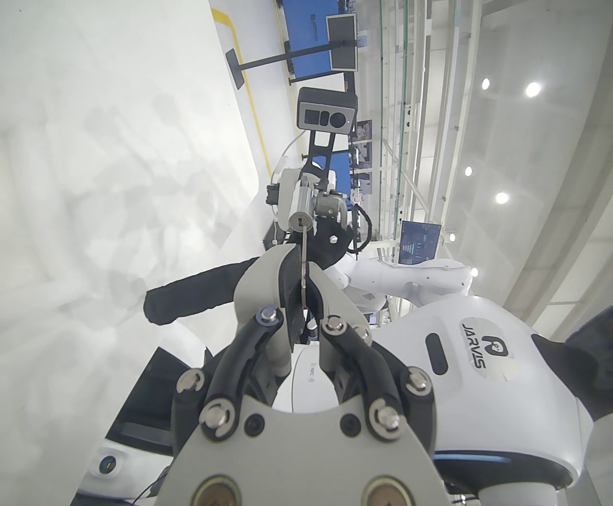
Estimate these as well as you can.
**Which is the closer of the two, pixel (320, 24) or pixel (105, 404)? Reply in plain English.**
Pixel (105, 404) is nearer the lens.

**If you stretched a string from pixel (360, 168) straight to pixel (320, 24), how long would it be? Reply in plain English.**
Roughly 2.81 meters in a straight line.

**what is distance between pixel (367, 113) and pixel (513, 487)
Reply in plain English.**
roughly 5.56 meters

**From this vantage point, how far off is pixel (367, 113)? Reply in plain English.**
I'd say 4.58 meters.

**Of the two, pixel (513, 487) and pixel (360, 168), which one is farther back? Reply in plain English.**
That's pixel (360, 168).

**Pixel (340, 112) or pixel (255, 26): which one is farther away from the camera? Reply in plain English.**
Pixel (255, 26) is farther.

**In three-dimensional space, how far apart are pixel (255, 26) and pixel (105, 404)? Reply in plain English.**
Straight line: 3.75 meters.

